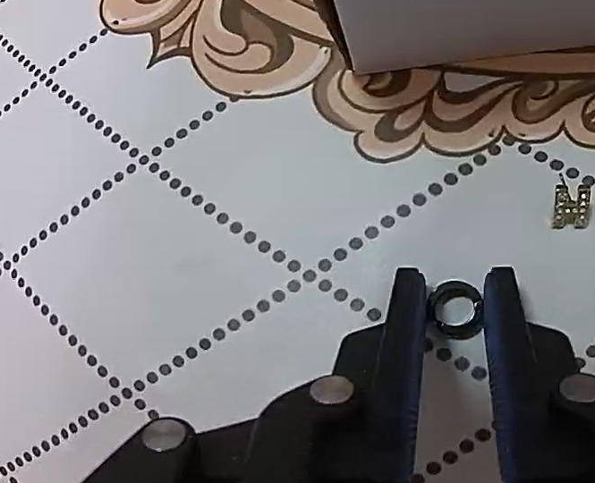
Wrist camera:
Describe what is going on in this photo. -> A black two-fingered gripper reaches in from the bottom, with a small dark ring between its fingertips. A sparkly gold letter charm lies off to the right, and part of a pale box-like object shows at the top. Below them is a light patterned surface with dotted lines and brown scrollwork.
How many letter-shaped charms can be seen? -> Just one.
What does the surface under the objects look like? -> It is a pale surface printed with crossing lines of dark dots and a tan and brown scroll design.
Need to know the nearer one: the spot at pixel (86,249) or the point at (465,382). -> the point at (465,382)
